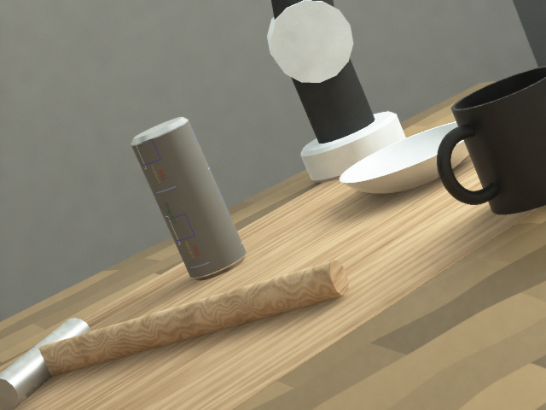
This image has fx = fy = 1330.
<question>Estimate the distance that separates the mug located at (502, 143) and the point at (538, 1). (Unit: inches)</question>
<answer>73.0</answer>
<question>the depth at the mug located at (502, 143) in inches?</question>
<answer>35.9</answer>
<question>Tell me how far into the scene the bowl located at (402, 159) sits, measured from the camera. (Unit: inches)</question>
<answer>47.9</answer>
